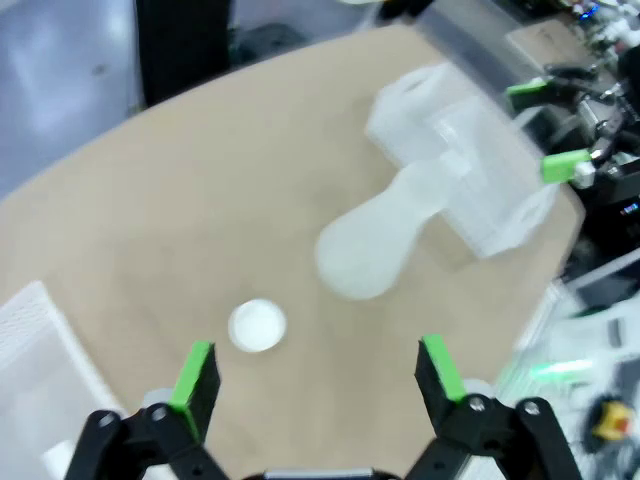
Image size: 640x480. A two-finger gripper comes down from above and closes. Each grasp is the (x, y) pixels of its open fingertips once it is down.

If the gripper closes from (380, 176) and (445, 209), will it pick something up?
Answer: Yes

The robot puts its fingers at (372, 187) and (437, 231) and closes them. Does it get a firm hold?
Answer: Yes

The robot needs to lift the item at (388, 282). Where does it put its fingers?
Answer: [[369, 183], [440, 233]]

